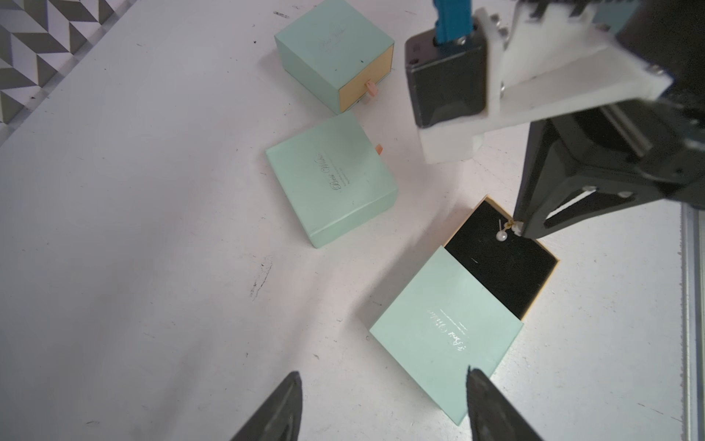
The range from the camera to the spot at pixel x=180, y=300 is 8 in.
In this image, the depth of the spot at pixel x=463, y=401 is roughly 7 in.
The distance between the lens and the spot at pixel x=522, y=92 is 4 in.
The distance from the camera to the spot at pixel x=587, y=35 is 4 in.
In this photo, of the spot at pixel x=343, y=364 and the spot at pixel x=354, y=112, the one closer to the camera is the spot at pixel x=343, y=364.
